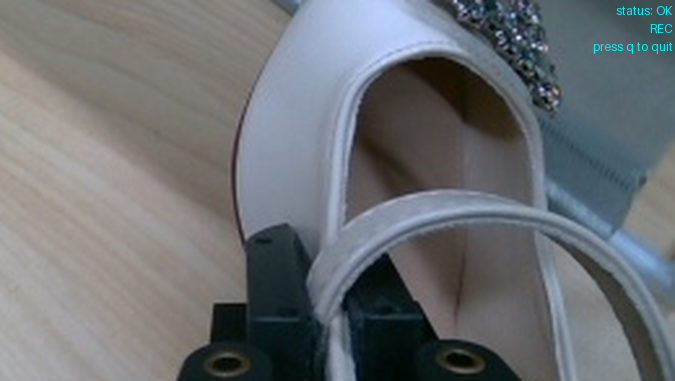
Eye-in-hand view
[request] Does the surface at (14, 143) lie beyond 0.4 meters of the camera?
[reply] No
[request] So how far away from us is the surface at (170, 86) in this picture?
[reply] Approximately 0.213 meters
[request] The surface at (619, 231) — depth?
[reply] Approximately 0.218 meters
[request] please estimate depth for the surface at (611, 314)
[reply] Approximately 0.212 meters
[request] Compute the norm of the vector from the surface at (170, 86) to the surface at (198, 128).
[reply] Approximately 0.021 meters
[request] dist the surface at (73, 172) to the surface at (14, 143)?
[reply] Approximately 0.025 meters
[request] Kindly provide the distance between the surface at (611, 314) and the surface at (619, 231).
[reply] Approximately 0.030 meters
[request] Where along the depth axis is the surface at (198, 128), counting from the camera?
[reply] Approximately 0.209 meters
